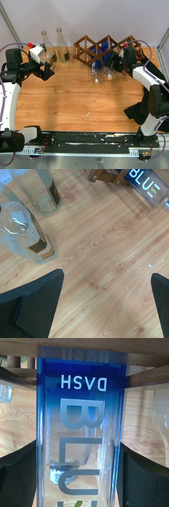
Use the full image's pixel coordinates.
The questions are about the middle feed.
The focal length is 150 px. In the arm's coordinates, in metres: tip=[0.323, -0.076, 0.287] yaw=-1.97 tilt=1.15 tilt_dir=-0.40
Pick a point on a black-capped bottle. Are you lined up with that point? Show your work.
Black-capped bottle: at (15, 229)
Going straight down, the gripper lands at: (105, 289)
Offset right in the image ≈ -0.143 m
Offset up in the image ≈ 0.077 m
Image right, in the arm's axes = (cos(yaw), sin(yaw)) = (cos(-1.97), sin(-1.97)) = (-0.389, -0.921)
Image up, in the arm's axes = (-sin(yaw), cos(yaw)) = (0.921, -0.389)
Move = offset right · image right + offset up · image up = -0.143 · (-0.389, -0.921) + 0.077 · (0.921, -0.389) = (0.127, 0.102) m
Target = tip + move = (0.323, -0.076) + (0.127, 0.102) = (0.450, 0.026) m
Length of the move = √(0.127² + 0.102²) = 0.163 m
Lined up (within 0.02 m)? 0.163 ≥ 0.02, so no
